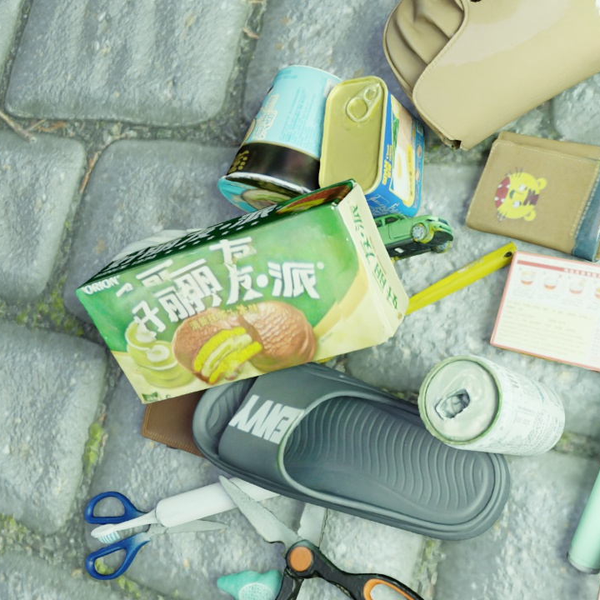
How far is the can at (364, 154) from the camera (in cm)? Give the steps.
Opposite edges: (374, 76), (374, 216)
Real size across the line of sight ≈ 11.8 cm
Size in pixels = 216 - 76 = 140 px
Focal length ≈ 760 px
Distance from the camera = focal length * real size / size in pixels = 760 * 11.8 / 140 = 64.1 cm
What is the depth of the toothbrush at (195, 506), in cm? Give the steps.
Opposite edges: (91, 536), (257, 486)
Real size across the line of sight ≈ 15.5 cm
Size in pixels = sqrt((257 - 91)^2 + (536 - 486)^2) = 173 px
Distance from the camera = focal length * real size / size in pixels = 760 * 15.5 / 173 = 68.1 cm
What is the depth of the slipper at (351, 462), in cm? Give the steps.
Opposite edges: (200, 397), (507, 500)
Real size across the line of sight ≈ 24.9 cm
Size in pixels = sqrt((507 - 200)^2 + (500 - 397)^2) = 324 px
Distance from the camera = focal length * real size / size in pixels = 760 * 24.9 / 324 = 58.4 cm
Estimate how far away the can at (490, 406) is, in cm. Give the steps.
Opposite edges: (418, 396), (564, 414)
Real size across the line of sight ≈ 10.0 cm
Size in pixels = sqrt((564 - 418)^2 + (414 - 396)^2) = 147 px
Distance from the camera = focal length * real size / size in pixels = 760 * 10.0 / 147 = 51.7 cm
